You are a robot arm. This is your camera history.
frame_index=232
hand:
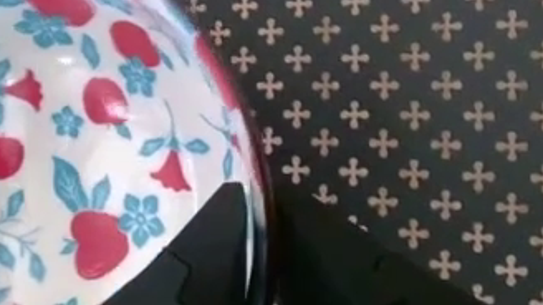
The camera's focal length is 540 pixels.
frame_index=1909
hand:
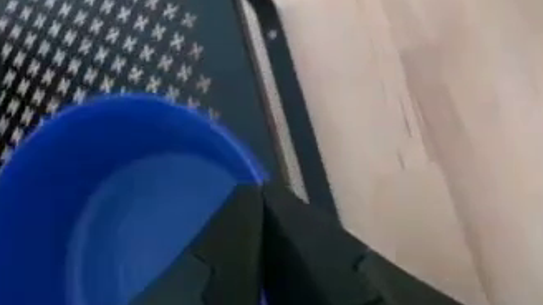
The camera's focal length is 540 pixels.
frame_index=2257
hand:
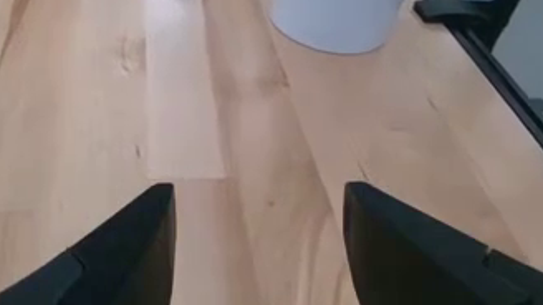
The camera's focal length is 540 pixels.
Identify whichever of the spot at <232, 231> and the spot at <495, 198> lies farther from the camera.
the spot at <495, 198>
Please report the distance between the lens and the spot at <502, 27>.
about 69.2 centimetres
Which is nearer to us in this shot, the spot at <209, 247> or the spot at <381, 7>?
the spot at <209, 247>
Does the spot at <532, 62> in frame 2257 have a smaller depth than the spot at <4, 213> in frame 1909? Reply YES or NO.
NO
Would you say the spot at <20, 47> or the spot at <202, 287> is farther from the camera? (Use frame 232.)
the spot at <20, 47>
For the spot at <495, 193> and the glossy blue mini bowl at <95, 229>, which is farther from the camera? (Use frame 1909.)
the spot at <495, 193>
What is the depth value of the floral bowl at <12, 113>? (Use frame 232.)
about 14.4 centimetres
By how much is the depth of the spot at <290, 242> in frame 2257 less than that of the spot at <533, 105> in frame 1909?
6.3 centimetres
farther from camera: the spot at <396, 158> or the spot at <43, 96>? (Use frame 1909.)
the spot at <396, 158>
